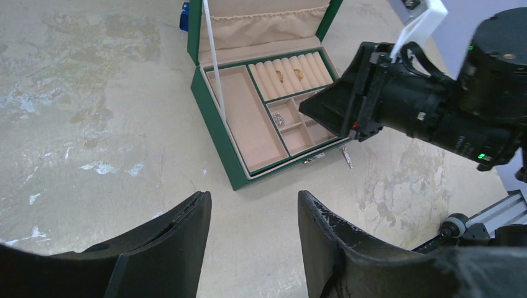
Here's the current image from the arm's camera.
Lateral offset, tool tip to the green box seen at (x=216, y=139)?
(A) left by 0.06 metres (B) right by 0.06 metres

A

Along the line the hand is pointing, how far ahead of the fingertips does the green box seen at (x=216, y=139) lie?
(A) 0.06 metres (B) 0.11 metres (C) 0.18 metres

C

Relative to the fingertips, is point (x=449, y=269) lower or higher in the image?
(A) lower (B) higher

A

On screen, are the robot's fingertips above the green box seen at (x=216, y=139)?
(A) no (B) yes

A

